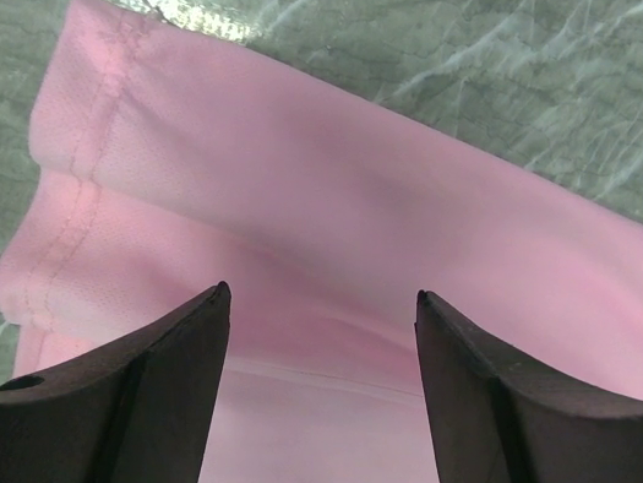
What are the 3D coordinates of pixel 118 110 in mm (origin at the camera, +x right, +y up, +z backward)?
(-68, 43, -162)

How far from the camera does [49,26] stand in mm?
158

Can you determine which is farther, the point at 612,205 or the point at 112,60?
the point at 612,205

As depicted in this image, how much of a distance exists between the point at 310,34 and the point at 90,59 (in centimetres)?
7.3

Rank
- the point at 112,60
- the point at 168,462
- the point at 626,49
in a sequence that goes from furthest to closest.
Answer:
the point at 626,49, the point at 112,60, the point at 168,462

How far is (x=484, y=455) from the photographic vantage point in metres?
0.079

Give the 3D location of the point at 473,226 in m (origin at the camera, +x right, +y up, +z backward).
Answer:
(0.066, 0.007, -0.205)

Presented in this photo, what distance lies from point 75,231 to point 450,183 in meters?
0.143

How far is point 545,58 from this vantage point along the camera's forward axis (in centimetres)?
18.3

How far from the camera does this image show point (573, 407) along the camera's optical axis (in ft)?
0.198

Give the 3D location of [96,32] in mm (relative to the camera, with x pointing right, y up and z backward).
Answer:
(-71, 66, -152)

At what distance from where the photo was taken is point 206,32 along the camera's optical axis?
0.540 ft

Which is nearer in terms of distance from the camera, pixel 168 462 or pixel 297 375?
pixel 168 462

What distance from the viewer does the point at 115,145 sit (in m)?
0.165

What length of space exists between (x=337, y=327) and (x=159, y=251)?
3.24 inches

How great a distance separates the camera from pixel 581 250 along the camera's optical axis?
21.6 centimetres

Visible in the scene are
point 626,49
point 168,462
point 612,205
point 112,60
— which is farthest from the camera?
point 612,205

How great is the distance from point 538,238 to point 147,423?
18.1 centimetres

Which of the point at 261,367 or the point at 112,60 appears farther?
the point at 261,367

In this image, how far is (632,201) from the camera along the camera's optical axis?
0.687 ft

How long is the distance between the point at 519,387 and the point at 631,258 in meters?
0.188

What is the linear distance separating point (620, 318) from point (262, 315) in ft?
0.578

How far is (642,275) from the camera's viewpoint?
224 mm
